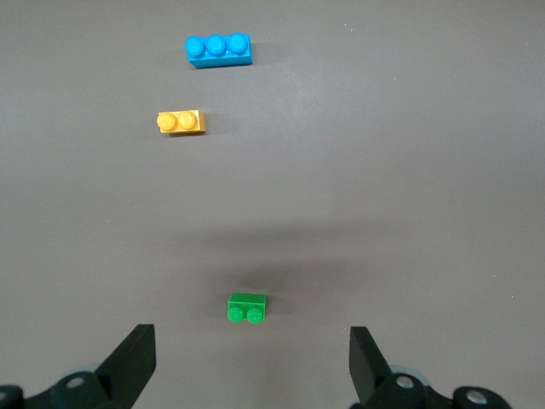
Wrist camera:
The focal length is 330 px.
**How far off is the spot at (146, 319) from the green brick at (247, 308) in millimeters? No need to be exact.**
200 mm

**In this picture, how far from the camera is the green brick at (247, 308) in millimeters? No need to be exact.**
554 mm

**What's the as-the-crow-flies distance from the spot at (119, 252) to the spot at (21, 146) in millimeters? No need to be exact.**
243 mm

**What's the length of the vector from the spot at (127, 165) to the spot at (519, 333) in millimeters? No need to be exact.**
753 mm

